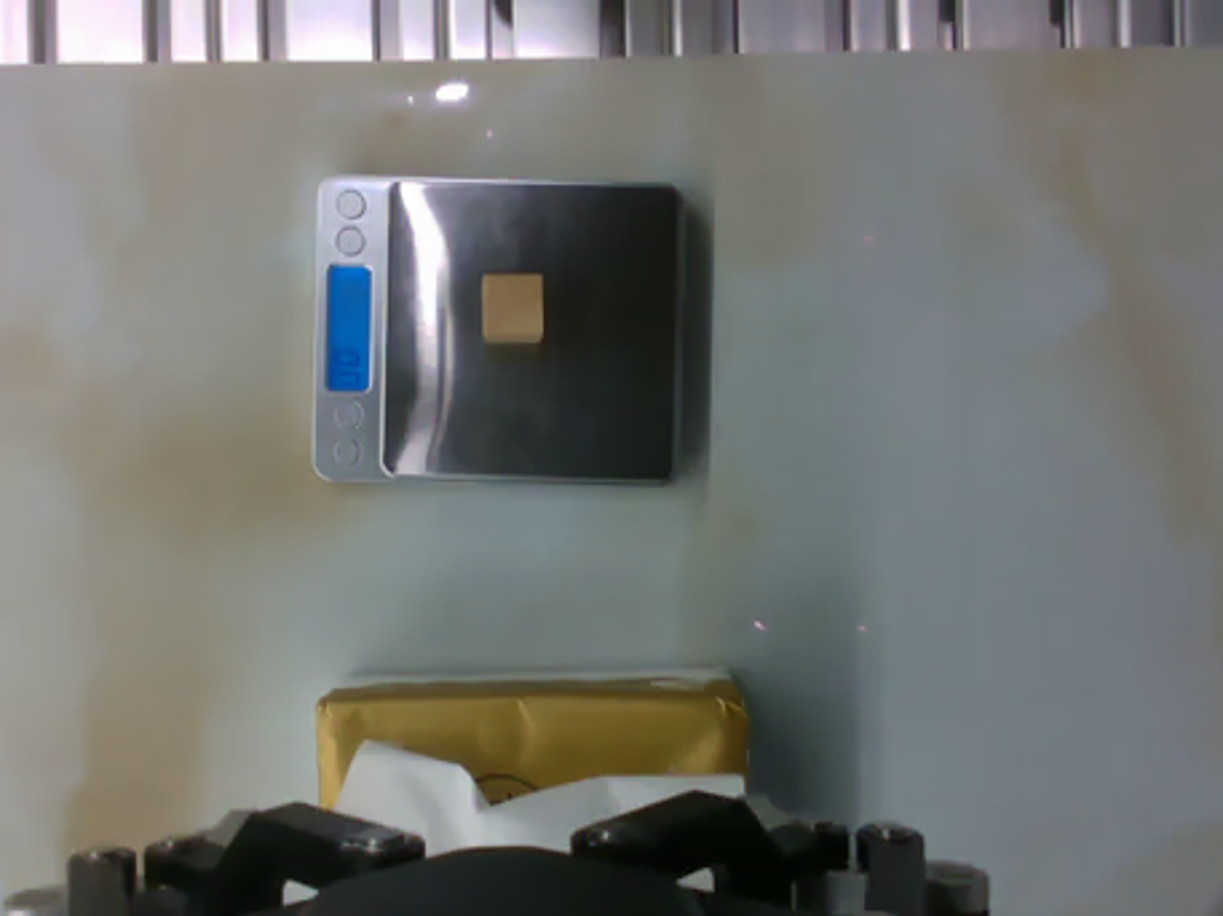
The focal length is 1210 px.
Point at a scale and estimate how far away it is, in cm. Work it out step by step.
Pixel: (496, 282)
Edges: (317, 329), (683, 329)
Apparent span = 683 − 317 = 366 px
Real span ≈ 12.3 cm
Distance = focal length × real span / apparent span = 1210 × 12.3 / 366 = 40.7 cm
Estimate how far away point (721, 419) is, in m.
0.419
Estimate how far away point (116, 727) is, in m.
0.415
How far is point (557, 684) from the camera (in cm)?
37.9
